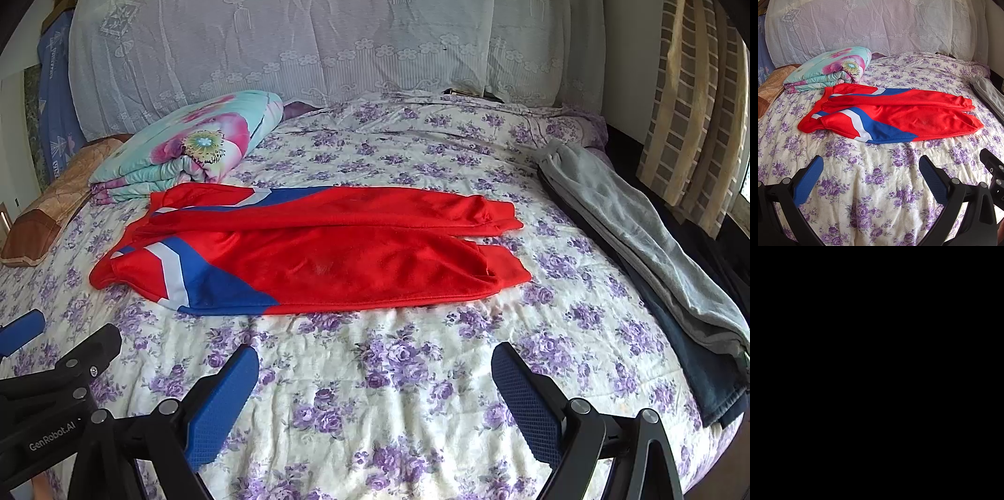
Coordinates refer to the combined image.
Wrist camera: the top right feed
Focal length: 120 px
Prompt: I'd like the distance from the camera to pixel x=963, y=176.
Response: I'd say 200mm.

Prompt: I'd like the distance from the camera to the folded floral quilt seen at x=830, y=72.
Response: I'd say 428mm.

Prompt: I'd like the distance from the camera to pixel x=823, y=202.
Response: I'd say 156mm.

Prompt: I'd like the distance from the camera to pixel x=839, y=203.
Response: I'd say 162mm.

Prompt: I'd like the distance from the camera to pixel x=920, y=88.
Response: I'd say 501mm.

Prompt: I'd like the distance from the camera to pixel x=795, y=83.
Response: I'd say 455mm.

